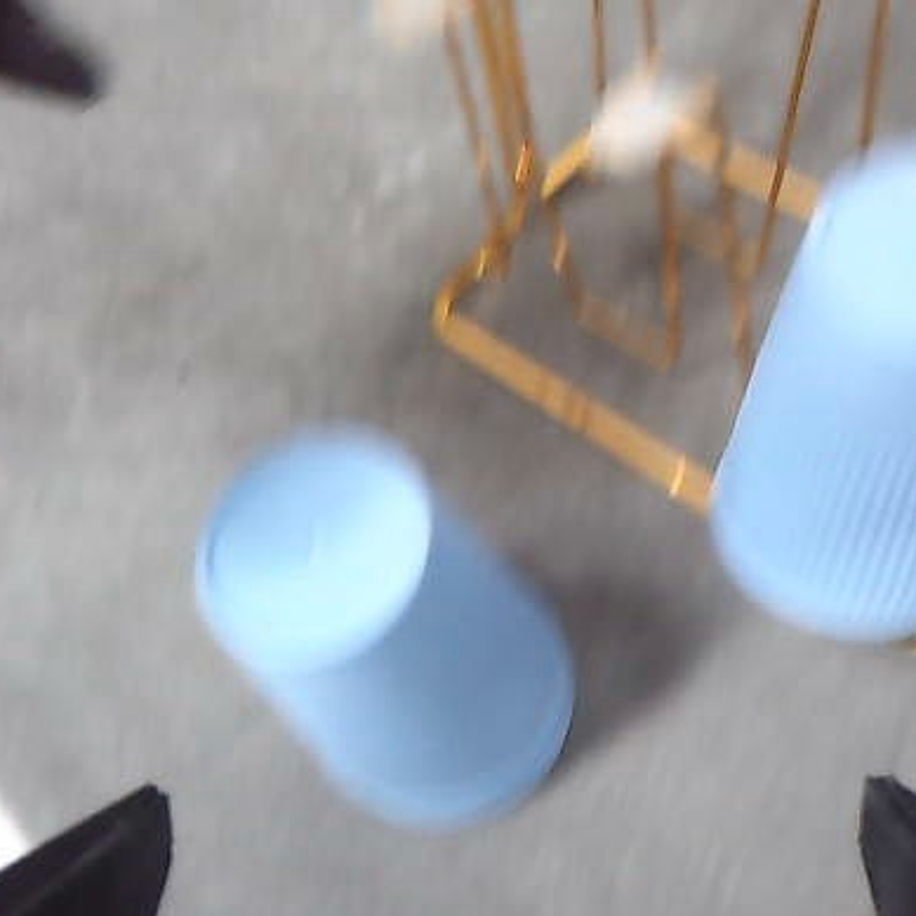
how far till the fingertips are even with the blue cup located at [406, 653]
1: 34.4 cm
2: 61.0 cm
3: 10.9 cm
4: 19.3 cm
3
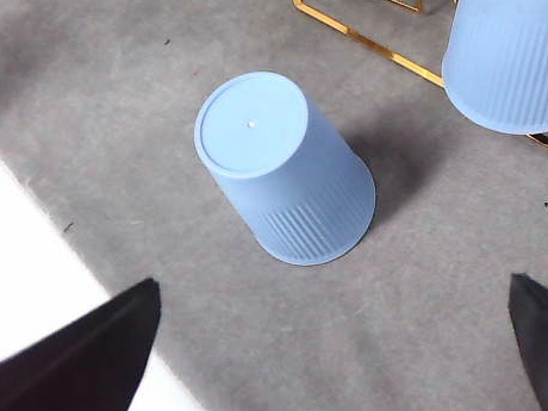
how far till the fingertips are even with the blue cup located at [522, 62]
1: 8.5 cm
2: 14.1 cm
2
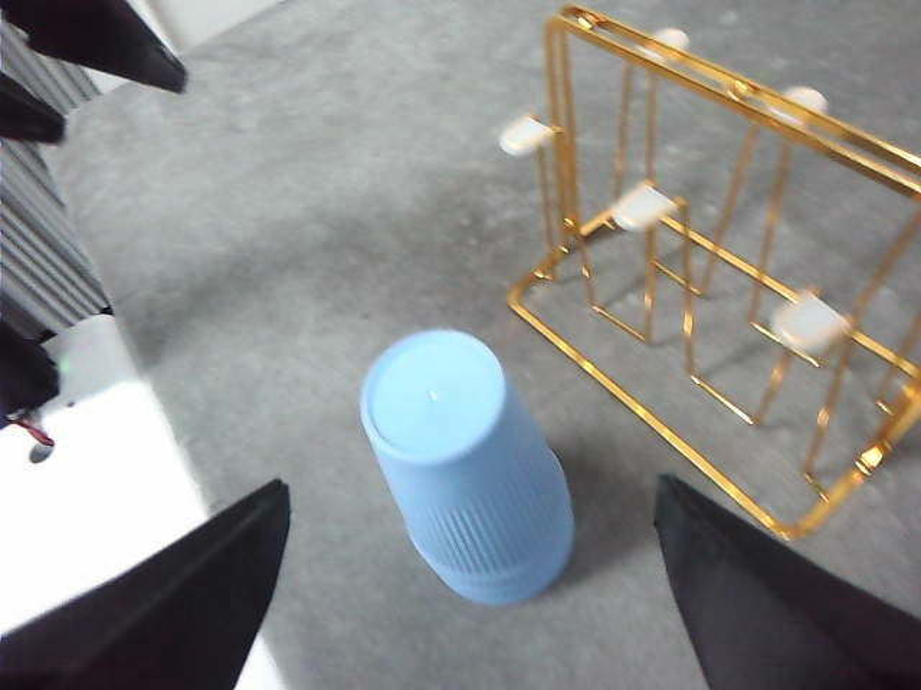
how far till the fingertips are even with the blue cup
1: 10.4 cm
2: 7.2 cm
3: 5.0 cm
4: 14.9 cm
1
